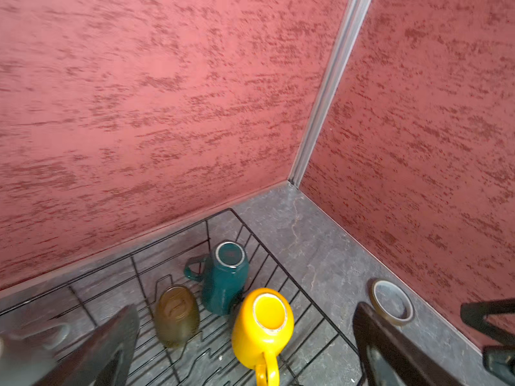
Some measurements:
Reading the picture like a line of English text, which of the grey mug at (1, 359) or the teal mug at (222, 276) would you reach first? Return JSON. -> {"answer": "the grey mug"}
A person facing the same way as the camera: which side of the yellow mug at (263, 327) is the grey mug at (1, 359) on for them, right or left? Return JSON. -> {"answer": "left"}
If a printer prints this photo starting from its top edge, which of the teal mug at (222, 276) or the grey mug at (1, 359) gets printed first? Return JSON. -> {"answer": "the teal mug"}
